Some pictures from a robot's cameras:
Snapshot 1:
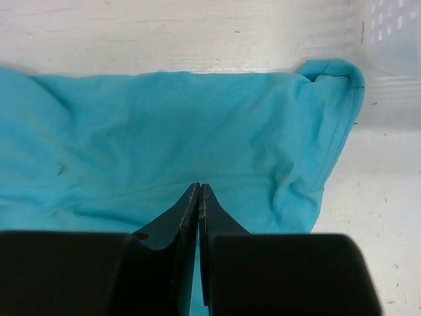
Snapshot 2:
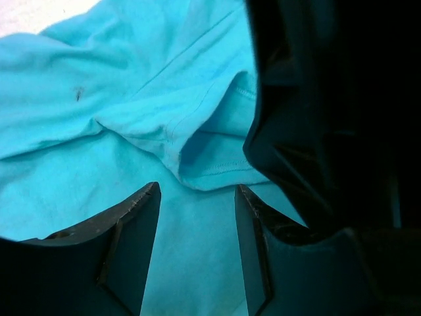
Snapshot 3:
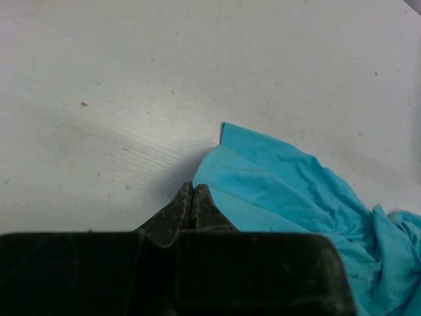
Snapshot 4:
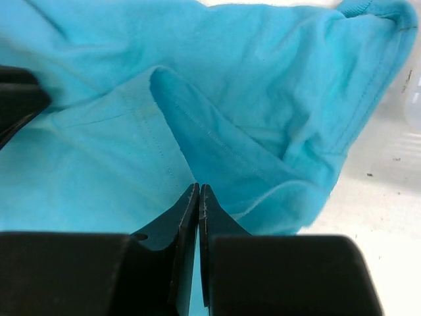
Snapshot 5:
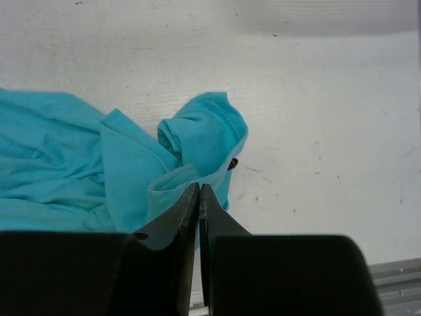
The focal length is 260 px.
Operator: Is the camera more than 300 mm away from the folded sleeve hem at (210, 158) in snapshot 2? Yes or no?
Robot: No.
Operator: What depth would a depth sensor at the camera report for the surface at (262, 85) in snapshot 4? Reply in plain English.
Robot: The estimated depth of the surface at (262, 85) in snapshot 4 from the camera is 173 mm.
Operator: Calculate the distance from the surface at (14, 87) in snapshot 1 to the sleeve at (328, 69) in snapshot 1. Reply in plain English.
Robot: Taking depth into account, the surface at (14, 87) in snapshot 1 and the sleeve at (328, 69) in snapshot 1 are 230 mm apart.
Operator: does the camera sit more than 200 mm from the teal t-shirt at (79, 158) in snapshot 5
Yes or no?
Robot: Yes.
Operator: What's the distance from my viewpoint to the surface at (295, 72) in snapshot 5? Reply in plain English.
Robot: The surface at (295, 72) in snapshot 5 has a depth from the camera of 310 mm.
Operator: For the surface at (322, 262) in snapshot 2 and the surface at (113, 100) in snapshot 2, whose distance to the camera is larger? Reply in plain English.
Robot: Of the pair the surface at (322, 262) in snapshot 2 and the surface at (113, 100) in snapshot 2, the one farther out is the surface at (113, 100) in snapshot 2.
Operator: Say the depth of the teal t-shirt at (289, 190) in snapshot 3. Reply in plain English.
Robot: The camera sees the teal t-shirt at (289, 190) in snapshot 3 at a depth of 352 mm.
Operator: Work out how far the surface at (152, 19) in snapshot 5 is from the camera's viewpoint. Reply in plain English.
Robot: The camera is separated from the surface at (152, 19) in snapshot 5 by 288 mm.
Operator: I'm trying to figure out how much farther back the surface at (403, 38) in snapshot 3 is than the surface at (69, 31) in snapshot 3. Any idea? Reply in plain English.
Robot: Relative to the surface at (69, 31) in snapshot 3, the surface at (403, 38) in snapshot 3 is further back by 265 mm.
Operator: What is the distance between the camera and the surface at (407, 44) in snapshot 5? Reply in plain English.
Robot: The distance between the lens and the surface at (407, 44) in snapshot 5 is 325 mm.
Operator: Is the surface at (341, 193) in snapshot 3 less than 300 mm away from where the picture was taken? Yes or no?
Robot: No.
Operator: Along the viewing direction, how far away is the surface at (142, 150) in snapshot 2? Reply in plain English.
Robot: The distance between the lens and the surface at (142, 150) in snapshot 2 is 197 mm.
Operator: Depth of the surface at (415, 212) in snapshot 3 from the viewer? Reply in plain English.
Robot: The camera is separated from the surface at (415, 212) in snapshot 3 by 507 mm.
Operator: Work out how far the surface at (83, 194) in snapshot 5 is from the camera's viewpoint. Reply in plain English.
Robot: The surface at (83, 194) in snapshot 5 sits 255 mm from the camera.
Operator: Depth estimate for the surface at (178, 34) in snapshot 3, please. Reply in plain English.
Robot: The depth of the surface at (178, 34) in snapshot 3 is 342 mm.
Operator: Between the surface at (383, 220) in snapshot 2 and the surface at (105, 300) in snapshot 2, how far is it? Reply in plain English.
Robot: Between the surface at (105, 300) in snapshot 2 and the surface at (383, 220) in snapshot 2, the distance is 79 mm.
